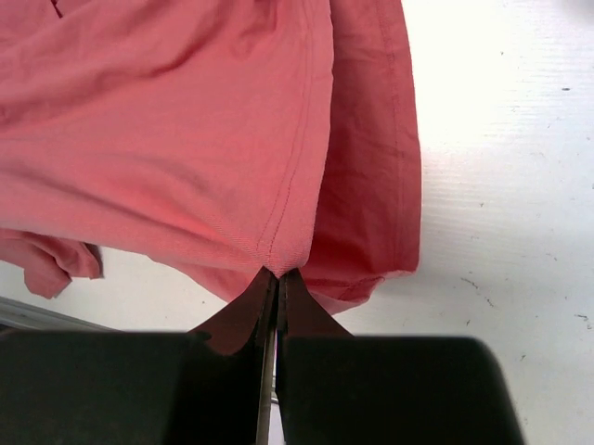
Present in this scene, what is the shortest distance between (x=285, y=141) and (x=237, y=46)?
0.108m

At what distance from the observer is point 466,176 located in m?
0.293

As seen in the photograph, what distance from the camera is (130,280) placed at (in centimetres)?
44.1

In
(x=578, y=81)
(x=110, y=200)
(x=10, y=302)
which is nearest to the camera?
(x=578, y=81)

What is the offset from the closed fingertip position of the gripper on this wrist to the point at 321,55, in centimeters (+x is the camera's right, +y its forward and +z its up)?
(2.5, 12.3, 14.7)

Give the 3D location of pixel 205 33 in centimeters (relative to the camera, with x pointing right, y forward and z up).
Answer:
(-8.1, 31.9, 17.2)

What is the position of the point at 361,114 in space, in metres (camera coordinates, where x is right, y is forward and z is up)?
(0.054, 0.303, 0.095)

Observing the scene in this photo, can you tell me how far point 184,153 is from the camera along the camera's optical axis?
320mm

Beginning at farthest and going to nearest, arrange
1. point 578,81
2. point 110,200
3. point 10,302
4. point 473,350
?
point 10,302 → point 110,200 → point 578,81 → point 473,350

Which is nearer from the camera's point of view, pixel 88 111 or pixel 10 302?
pixel 88 111

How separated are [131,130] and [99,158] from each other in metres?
0.042

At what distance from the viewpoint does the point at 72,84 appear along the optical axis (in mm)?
351

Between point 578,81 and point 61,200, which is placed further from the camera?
point 61,200

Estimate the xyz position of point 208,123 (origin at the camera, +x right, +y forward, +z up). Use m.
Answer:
(-0.078, 0.320, 0.092)

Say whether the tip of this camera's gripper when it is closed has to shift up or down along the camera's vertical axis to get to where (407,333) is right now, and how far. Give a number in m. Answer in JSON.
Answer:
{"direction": "down", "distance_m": 0.081}

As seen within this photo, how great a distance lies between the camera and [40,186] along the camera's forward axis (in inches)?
14.12

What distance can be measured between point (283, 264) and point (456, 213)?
218 mm

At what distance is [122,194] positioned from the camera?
332 millimetres

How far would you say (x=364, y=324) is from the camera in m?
0.349

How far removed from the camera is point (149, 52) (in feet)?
1.086

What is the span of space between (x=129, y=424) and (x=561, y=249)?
0.333m

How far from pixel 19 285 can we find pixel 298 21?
52.4 cm

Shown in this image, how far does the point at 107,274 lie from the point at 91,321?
0.079 m

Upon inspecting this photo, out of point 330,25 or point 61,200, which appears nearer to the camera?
point 330,25

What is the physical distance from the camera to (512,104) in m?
0.272

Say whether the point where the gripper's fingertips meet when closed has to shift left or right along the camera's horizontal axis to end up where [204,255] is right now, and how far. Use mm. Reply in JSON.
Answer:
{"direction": "left", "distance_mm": 72}

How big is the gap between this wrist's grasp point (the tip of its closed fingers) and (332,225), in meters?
0.166
